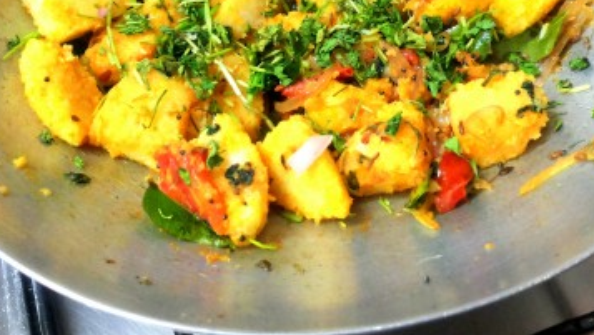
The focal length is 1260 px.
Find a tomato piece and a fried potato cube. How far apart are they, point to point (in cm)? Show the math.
Tomato piece: pixel (192, 185), depth ≈ 41.1 cm
Fried potato cube: pixel (238, 177), depth ≈ 40.7 cm
Difference across the image ≈ 1.6 cm
Depth difference = 41.1 − 40.7 = 0.4 cm
Straight-line distance = √(difference across the image² + depth difference²) = √(1.6² + 0.4²) = 1.6 cm
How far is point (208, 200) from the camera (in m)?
0.41
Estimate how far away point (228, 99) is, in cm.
45.0
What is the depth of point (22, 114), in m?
0.44
